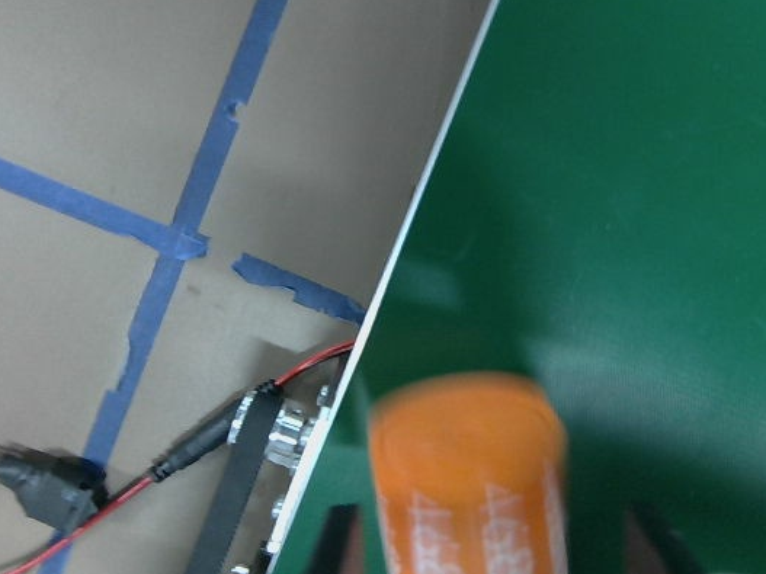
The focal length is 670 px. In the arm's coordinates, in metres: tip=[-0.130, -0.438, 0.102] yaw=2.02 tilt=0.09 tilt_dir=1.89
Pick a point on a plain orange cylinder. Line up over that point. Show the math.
Plain orange cylinder: at (467, 446)
Where the gripper would land: (489, 537)
Gap right in the picture ≈ -0.004 m
Gap up in the picture ≈ 0.017 m
Picture right, in the arm's axes = (cos(yaw), sin(yaw)) = (cos(2.02), sin(2.02)) = (-0.434, 0.901)
Picture up, in the arm's axes = (-sin(yaw), cos(yaw)) = (-0.901, -0.434)
Move = gap right * picture right + gap up * picture up = -0.004 * (-0.434, 0.901) + 0.017 * (-0.901, -0.434) = (-0.014, -0.011) m
New position = tip + move = (-0.130, -0.438) + (-0.014, -0.011) = (-0.144, -0.449) m
Length of the move = sqrt((-0.014)^2 + (-0.011)^2) = 0.018 m
Already lined up (within 0.02 m)? 0.018 < 0.02, so yes
